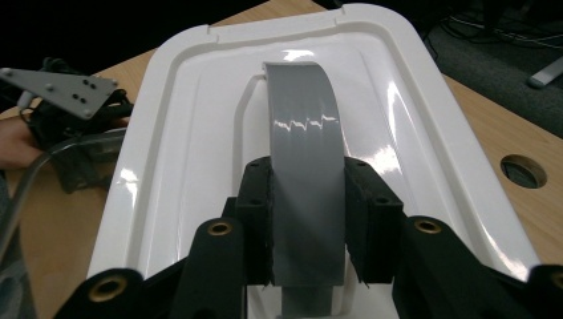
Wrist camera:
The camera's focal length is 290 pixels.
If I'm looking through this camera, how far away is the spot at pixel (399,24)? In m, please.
0.165 m
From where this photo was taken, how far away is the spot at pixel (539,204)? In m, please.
0.323 m
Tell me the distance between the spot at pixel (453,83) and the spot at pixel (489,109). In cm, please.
6.6 cm
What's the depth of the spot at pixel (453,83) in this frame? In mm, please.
442 mm
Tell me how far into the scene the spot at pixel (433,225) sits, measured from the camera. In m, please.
0.065 m
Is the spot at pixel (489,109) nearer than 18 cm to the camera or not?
no
